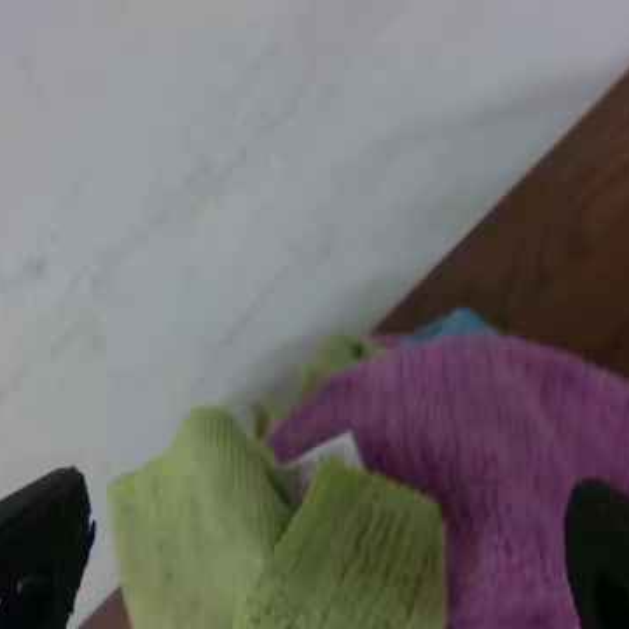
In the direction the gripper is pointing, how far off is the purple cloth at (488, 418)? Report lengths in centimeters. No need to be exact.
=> Approx. 9 centimeters.
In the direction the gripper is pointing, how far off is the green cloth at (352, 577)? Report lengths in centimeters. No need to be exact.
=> Approx. 3 centimeters.
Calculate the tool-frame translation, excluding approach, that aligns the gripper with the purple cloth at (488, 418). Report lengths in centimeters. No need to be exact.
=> Right 5 centimeters, then down 4 centimeters.
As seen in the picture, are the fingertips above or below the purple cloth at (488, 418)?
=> The fingertips appear below the purple cloth at (488, 418) in the picture.
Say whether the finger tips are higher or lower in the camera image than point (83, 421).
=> In the camera image, the finger tips appear lower than point (83, 421).
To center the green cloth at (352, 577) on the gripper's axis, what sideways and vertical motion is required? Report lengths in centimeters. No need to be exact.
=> Right 1 centimeter, then down 5 centimeters.
